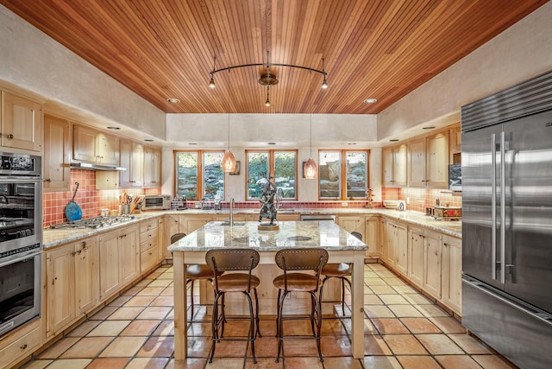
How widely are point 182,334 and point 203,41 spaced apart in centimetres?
254

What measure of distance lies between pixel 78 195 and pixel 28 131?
182 cm

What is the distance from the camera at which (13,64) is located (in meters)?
2.20

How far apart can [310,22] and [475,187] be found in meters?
2.03

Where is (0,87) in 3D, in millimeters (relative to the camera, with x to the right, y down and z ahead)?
(-2007, -703, 2102)

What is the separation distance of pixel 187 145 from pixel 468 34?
194 inches

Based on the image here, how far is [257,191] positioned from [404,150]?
9.79 ft

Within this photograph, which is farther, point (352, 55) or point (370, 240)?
point (370, 240)

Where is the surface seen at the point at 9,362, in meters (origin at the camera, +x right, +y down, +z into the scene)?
(-1.96, 1.31, 2.12)

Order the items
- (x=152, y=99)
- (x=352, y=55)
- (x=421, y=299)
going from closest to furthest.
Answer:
1. (x=352, y=55)
2. (x=421, y=299)
3. (x=152, y=99)

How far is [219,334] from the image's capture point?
2801mm

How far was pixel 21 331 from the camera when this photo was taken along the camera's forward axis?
2.24 meters

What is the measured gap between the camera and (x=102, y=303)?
3387 millimetres

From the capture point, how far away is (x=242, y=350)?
254 centimetres

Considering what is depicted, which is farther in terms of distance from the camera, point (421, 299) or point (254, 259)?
point (421, 299)

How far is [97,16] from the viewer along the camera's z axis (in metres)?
2.19

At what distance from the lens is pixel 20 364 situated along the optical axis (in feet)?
7.57

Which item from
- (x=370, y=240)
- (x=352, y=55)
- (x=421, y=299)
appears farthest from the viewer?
(x=370, y=240)

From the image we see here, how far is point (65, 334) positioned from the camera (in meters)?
2.81

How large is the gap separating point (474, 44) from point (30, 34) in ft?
12.6

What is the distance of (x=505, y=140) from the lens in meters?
2.27

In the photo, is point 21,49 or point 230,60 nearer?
point 21,49

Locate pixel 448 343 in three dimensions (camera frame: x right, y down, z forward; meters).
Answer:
(1.59, 1.46, 2.66)
